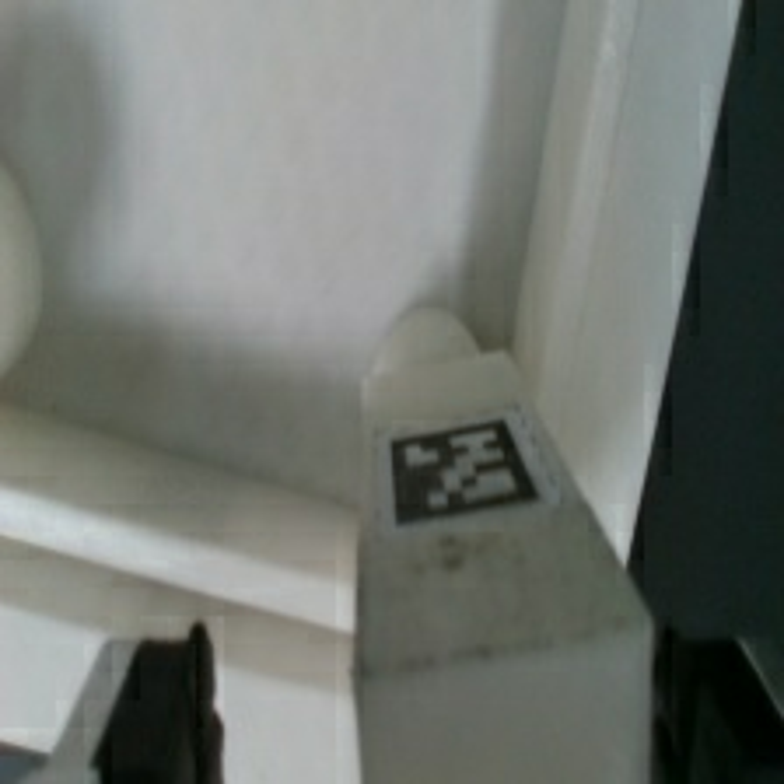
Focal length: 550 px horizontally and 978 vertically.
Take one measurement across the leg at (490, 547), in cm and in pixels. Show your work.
True span ≈ 3.1 cm
Opposite edges: (362, 547), (607, 547)
Apparent span = 607 − 362 = 245 px
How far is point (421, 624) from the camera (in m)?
0.06
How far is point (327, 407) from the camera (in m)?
0.14
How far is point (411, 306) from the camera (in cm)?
13.9
